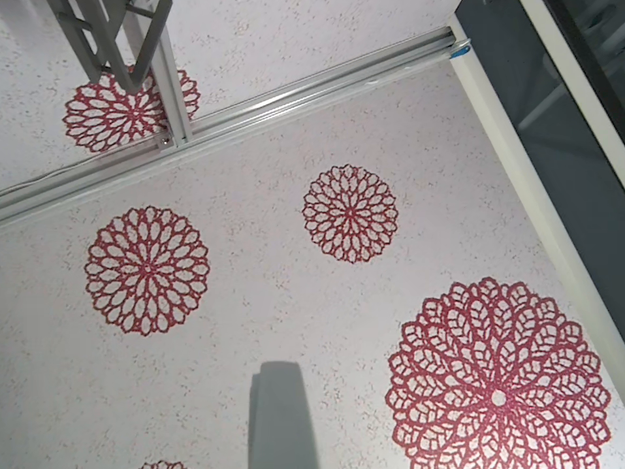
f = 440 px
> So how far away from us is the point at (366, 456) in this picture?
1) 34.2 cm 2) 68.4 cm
2)
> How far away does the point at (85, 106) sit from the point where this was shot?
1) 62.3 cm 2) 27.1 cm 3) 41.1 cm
1)
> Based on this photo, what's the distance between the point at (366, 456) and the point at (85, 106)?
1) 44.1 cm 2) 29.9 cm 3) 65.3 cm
3)
